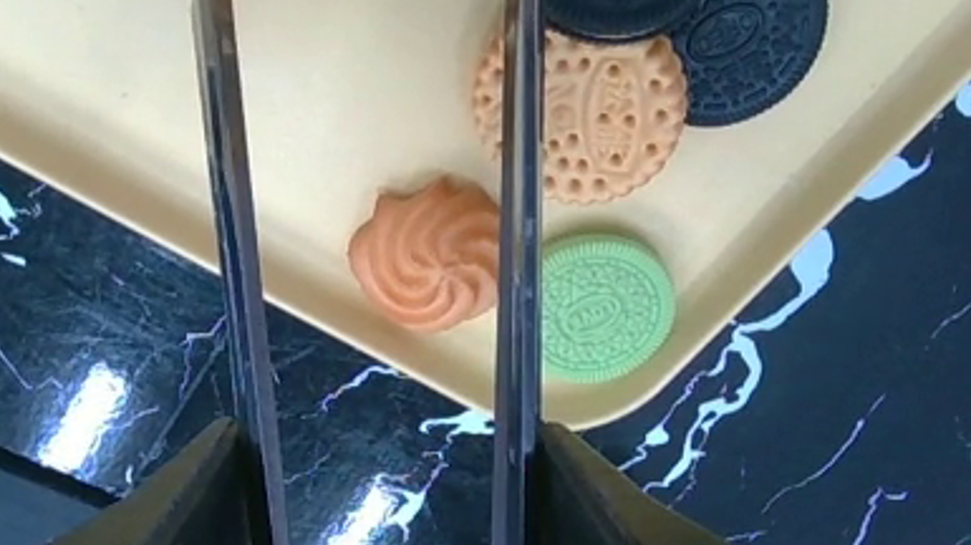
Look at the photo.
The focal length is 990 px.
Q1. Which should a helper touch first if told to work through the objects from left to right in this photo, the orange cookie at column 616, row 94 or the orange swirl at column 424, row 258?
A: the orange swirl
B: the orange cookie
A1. A

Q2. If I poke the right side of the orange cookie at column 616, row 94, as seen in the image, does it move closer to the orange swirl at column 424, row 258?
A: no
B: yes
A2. B

